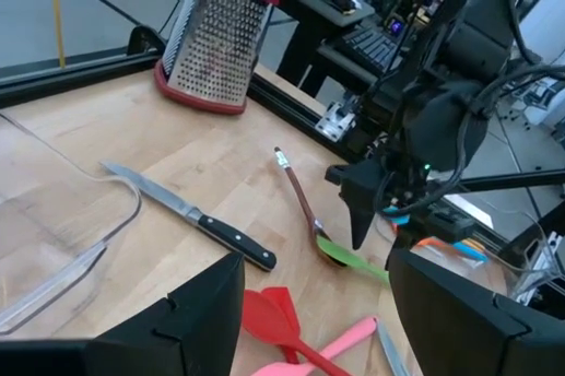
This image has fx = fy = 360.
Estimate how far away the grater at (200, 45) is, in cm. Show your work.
True span ≈ 13.1 cm
Endpoints: (170, 37), (256, 60)
Span in pixels = √((256 − 170)² + (60 − 37)²) = 89 px
Depth = focal length × true span / span in pixels = 360 × 13.1 / 89 = 53.0 cm
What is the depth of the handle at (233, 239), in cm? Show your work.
True span ≈ 9.7 cm
Endpoints: (200, 218), (274, 265)
Span in pixels = √((274 − 200)² + (265 − 218)²) = 88 px
Depth = focal length × true span / span in pixels = 360 × 9.7 / 88 = 39.7 cm
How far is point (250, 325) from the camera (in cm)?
30.9
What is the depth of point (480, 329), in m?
0.064
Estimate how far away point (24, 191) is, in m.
0.332
